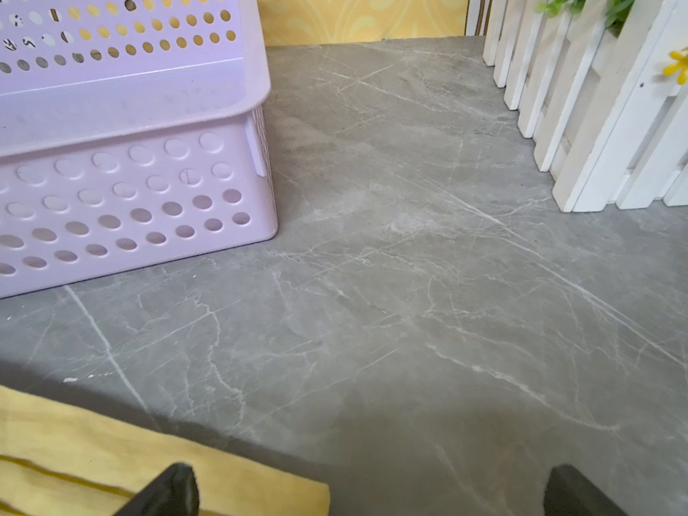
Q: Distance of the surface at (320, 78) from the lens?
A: 14 inches
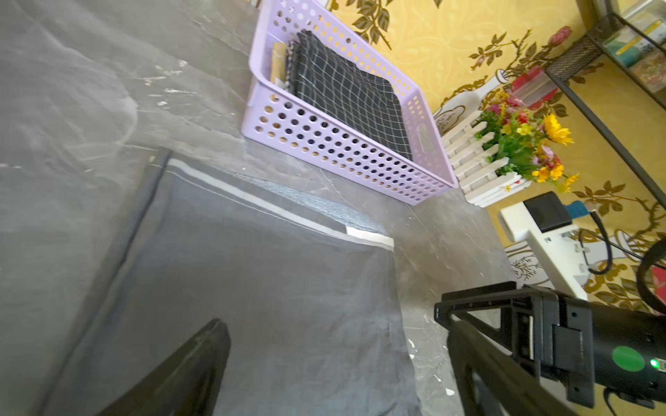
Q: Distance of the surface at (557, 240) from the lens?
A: 8 inches
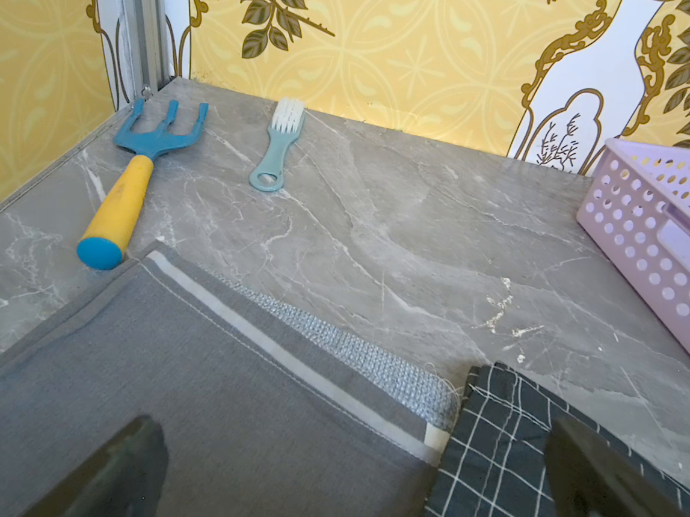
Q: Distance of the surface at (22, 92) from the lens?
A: 13 inches
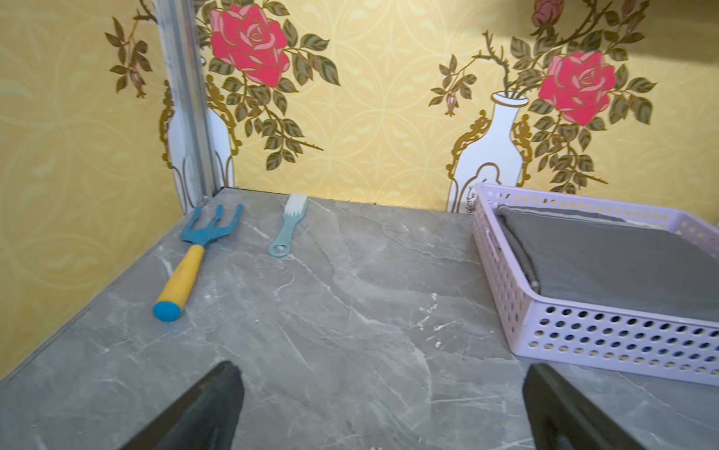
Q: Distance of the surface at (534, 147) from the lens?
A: 21 inches
